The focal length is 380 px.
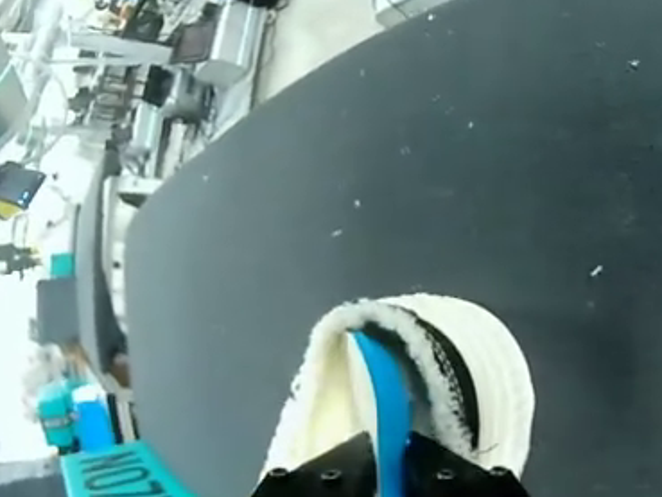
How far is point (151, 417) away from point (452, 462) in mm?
515

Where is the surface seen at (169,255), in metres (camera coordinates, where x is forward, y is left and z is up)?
(0.385, 0.175, -0.003)

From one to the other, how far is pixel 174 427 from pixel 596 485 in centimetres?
42.6

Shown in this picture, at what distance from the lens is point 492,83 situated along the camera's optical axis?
13.1 cm

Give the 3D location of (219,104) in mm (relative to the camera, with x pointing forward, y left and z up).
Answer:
(1910, 621, 790)

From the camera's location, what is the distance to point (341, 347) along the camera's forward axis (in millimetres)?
119

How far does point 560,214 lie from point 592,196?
1.3cm

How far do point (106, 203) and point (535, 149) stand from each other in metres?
1.23

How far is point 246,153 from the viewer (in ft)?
0.88

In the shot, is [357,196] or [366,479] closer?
[366,479]

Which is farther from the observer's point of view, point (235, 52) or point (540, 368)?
point (235, 52)

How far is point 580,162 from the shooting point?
104 millimetres

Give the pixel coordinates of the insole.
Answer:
(374, 402)

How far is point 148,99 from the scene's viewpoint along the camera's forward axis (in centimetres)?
200.3

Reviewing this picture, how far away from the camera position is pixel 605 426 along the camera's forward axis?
0.291 feet

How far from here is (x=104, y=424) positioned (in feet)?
3.61

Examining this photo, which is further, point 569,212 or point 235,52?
point 235,52

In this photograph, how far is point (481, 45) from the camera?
13.5cm
